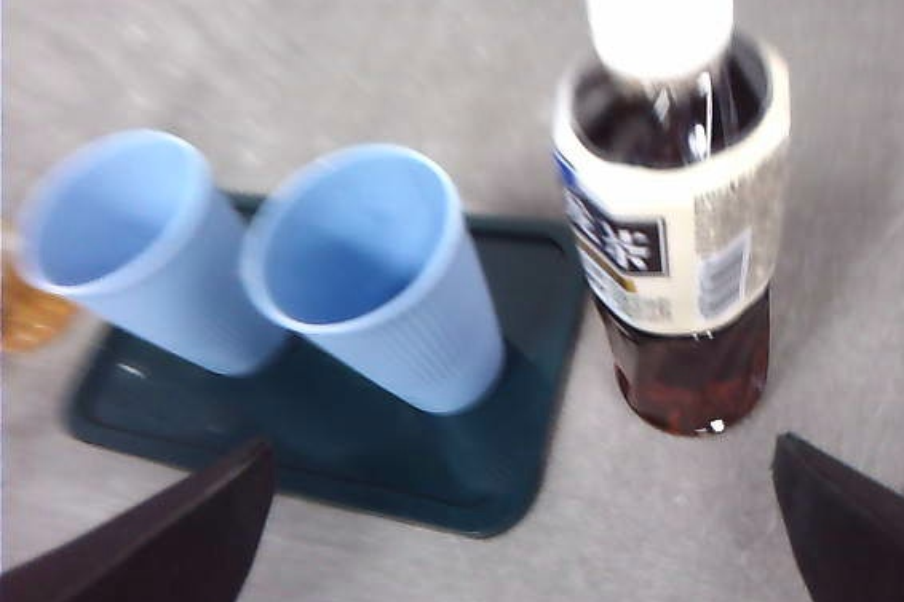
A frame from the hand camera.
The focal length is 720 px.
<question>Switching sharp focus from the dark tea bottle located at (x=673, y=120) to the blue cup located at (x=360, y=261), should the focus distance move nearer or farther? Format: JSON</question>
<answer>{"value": "farther"}</answer>
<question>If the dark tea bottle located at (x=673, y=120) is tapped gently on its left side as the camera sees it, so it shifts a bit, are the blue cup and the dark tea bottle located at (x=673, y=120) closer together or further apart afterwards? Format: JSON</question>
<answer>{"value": "further apart"}</answer>
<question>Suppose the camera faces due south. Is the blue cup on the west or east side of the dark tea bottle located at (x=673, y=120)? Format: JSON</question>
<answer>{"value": "east"}</answer>
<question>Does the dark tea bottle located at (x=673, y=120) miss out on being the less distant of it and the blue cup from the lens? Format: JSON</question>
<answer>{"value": "no"}</answer>
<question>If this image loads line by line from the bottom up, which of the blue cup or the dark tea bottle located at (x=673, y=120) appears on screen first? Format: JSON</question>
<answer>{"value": "the blue cup"}</answer>
